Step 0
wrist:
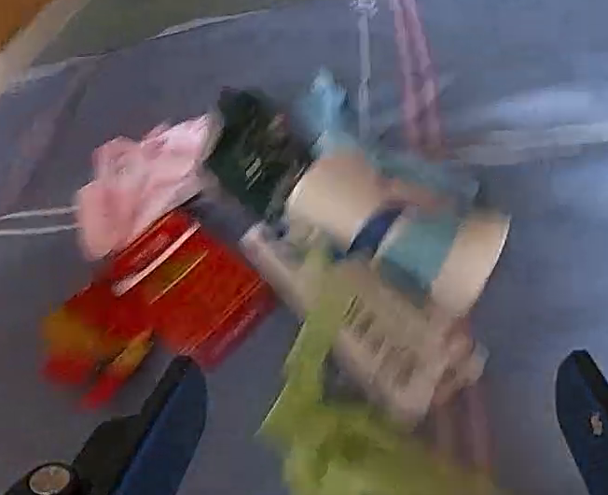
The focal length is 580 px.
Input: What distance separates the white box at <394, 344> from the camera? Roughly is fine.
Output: 241 millimeters
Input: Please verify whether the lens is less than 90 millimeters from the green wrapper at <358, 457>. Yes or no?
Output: No
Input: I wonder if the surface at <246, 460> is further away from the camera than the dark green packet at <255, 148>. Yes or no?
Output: No
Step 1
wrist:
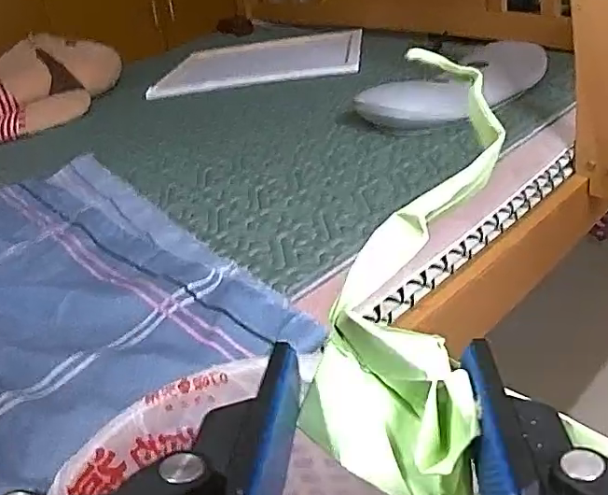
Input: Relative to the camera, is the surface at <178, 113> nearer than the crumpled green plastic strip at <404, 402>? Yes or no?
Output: No
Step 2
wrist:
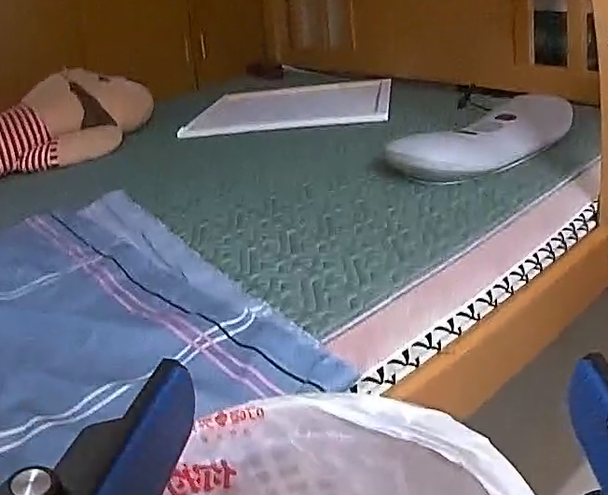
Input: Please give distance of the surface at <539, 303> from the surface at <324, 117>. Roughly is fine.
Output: 791 millimeters
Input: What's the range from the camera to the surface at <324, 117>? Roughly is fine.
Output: 1304 millimeters
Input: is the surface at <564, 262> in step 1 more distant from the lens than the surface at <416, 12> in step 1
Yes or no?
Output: No
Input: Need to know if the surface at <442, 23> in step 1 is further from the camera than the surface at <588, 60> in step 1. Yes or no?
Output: Yes
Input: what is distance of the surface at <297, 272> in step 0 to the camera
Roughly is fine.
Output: 285 millimeters
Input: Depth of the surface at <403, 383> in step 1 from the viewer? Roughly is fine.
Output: 112 millimeters
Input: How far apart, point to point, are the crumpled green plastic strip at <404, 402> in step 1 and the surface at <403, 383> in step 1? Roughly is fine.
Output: 4 millimeters
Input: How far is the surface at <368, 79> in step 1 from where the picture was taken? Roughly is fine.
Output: 1134 millimeters
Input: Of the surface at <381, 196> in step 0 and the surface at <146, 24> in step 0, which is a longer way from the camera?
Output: The surface at <146, 24> in step 0
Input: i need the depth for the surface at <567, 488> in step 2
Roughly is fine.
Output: 726 millimeters
